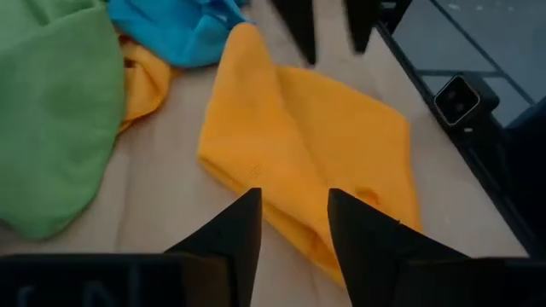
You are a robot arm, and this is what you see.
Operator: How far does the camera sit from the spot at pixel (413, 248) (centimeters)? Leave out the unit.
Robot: 6.1
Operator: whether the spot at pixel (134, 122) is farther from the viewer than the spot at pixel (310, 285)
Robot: yes
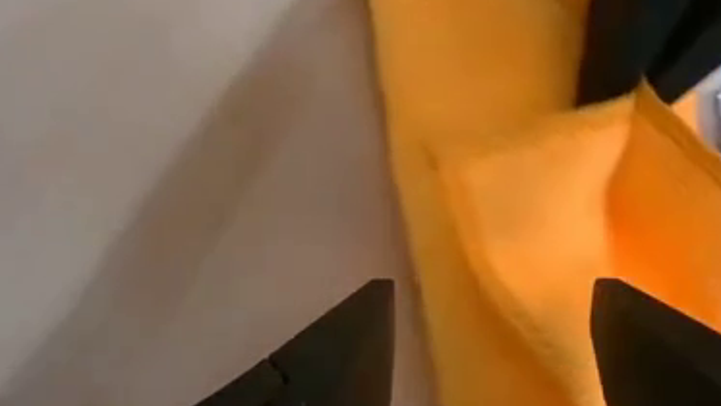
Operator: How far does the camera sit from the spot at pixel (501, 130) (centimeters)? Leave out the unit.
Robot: 14.0
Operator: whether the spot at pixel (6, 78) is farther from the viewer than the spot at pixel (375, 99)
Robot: no
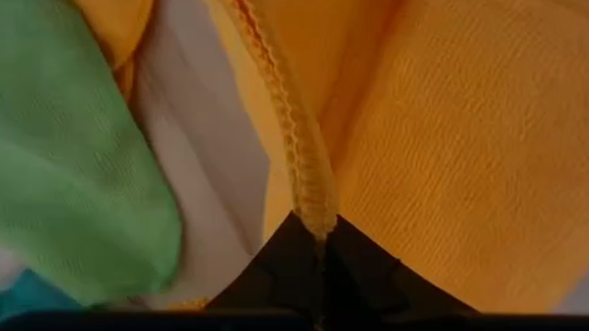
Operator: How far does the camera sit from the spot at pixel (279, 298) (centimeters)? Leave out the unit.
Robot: 6.1
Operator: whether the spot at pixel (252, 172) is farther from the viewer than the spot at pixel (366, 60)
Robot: yes
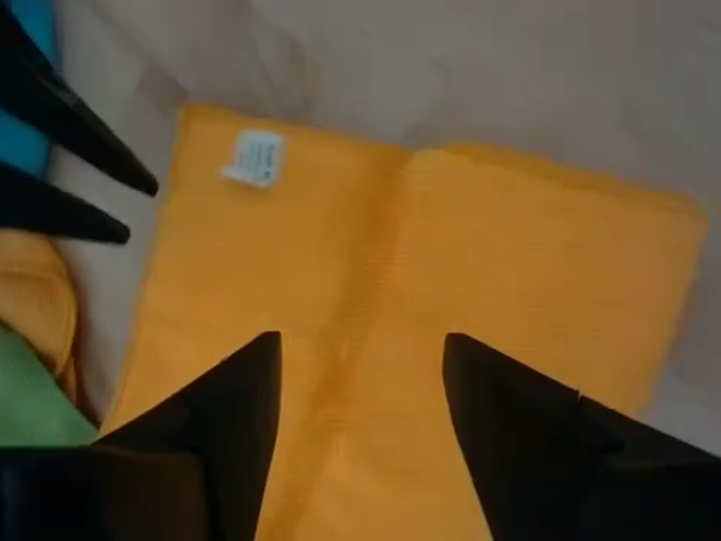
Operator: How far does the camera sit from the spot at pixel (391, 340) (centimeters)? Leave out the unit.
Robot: 18.2
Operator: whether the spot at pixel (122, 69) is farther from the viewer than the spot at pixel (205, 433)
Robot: yes
